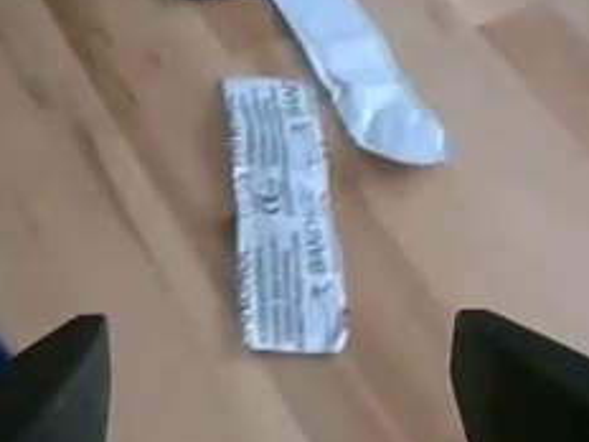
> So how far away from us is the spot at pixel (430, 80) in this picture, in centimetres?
about 27.2 centimetres
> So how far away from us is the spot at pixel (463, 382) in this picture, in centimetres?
about 10.5 centimetres
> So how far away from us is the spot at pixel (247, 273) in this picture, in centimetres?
about 21.2 centimetres
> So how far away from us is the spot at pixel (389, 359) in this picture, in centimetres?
about 21.4 centimetres
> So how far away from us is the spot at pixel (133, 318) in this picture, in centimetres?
about 20.0 centimetres
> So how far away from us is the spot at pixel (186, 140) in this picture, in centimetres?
about 23.3 centimetres
